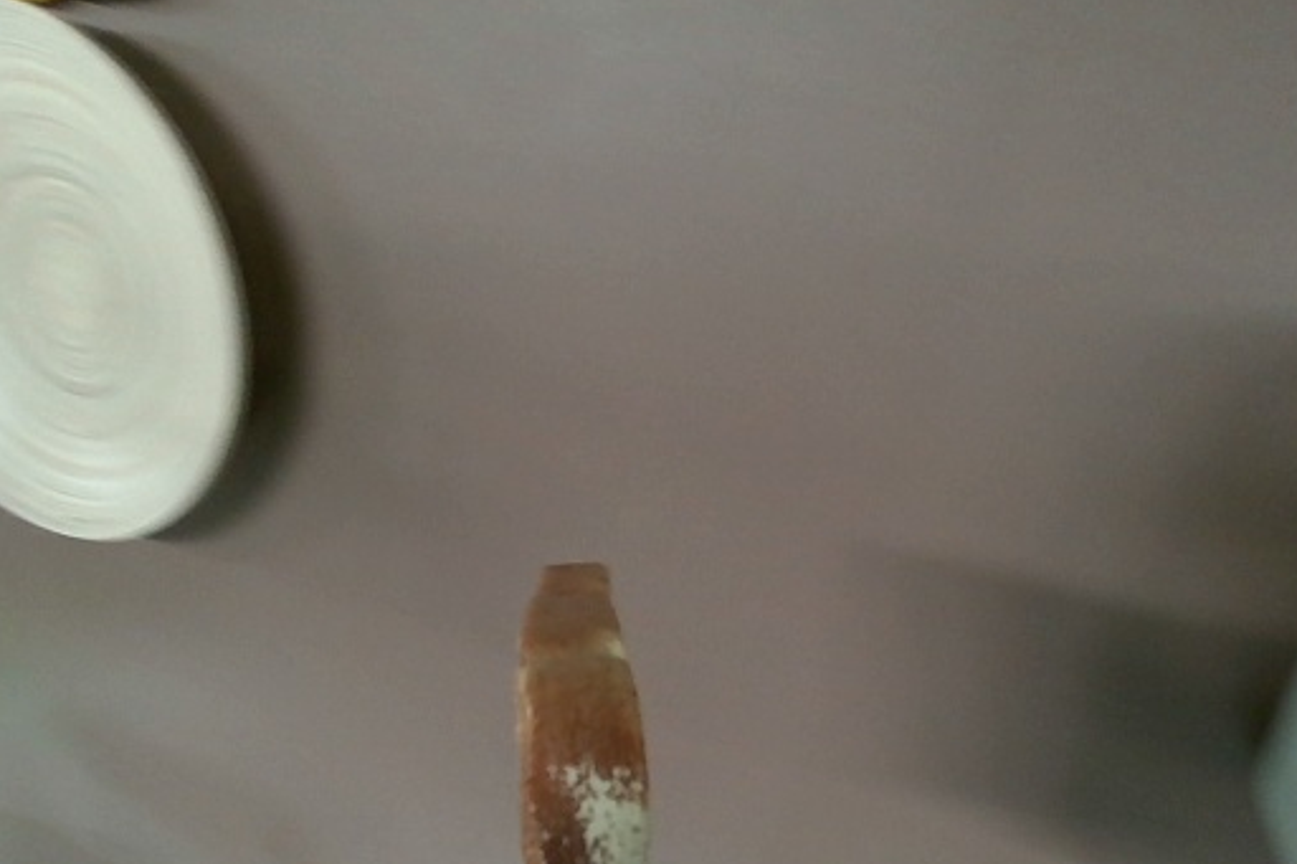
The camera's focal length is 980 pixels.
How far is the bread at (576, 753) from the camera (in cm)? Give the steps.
Physical size: about 1.9 cm
Edges: (521, 756), (643, 750)
Size in pixels = sqrt((643 - 521)^2 + (756 - 750)^2) = 122 px
Distance = focal length * physical size / size in pixels = 980 * 1.9 / 122 = 15.3 cm
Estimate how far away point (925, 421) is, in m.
0.450
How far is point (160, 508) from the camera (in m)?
0.584
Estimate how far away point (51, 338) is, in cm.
59.1
